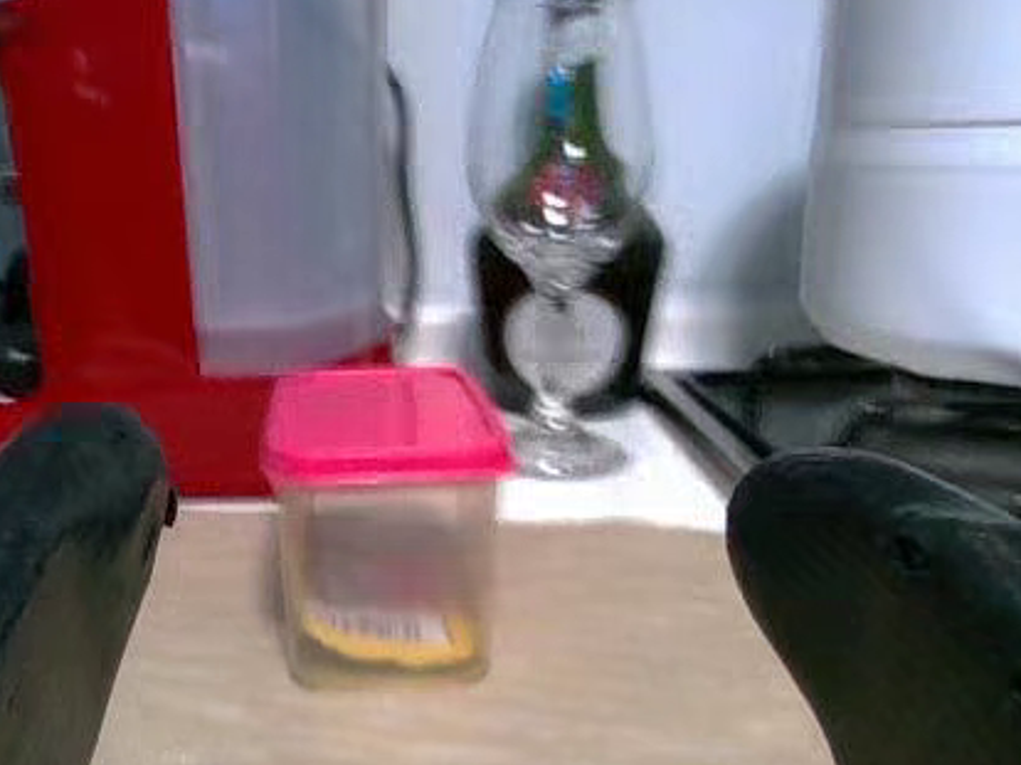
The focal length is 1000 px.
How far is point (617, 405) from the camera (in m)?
0.532
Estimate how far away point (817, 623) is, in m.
0.089
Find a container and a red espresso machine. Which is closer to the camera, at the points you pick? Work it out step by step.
Container: at (385, 462), depth ~ 25.1 cm
Red espresso machine: at (122, 1), depth ~ 36.4 cm
Comparison: 25.1 < 36.4
Closer: container
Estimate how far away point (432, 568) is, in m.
0.262
